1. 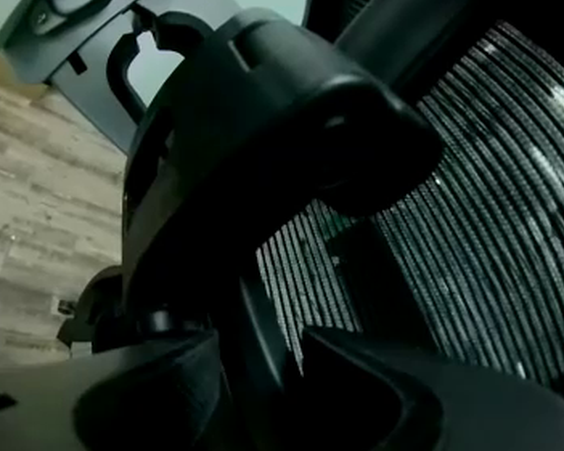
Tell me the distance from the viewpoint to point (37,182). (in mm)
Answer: 813
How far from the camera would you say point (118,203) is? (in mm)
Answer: 1177
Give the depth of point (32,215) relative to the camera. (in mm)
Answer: 744
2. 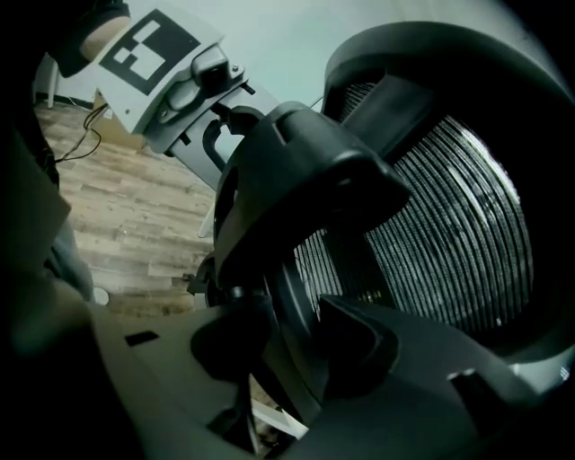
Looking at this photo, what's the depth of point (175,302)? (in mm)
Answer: 663
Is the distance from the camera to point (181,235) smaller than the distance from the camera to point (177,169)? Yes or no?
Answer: yes
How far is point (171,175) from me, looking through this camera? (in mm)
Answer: 1046
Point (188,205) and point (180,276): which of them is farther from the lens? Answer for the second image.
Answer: point (188,205)
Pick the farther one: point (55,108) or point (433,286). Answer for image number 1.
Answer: point (55,108)
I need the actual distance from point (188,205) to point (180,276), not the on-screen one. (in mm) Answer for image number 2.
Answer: 661
